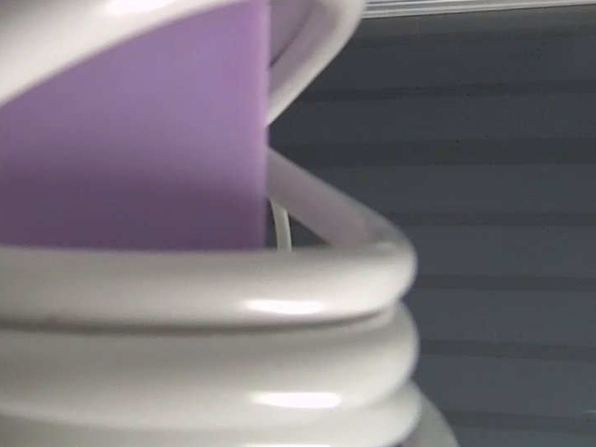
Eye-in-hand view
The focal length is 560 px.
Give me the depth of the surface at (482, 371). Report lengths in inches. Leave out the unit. 22
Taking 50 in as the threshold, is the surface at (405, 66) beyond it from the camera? no
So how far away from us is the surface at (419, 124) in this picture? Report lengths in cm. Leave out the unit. 63
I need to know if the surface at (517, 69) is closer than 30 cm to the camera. no
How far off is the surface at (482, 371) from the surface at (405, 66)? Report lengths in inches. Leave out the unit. 11
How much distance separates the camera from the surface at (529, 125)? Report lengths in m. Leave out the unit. 0.64
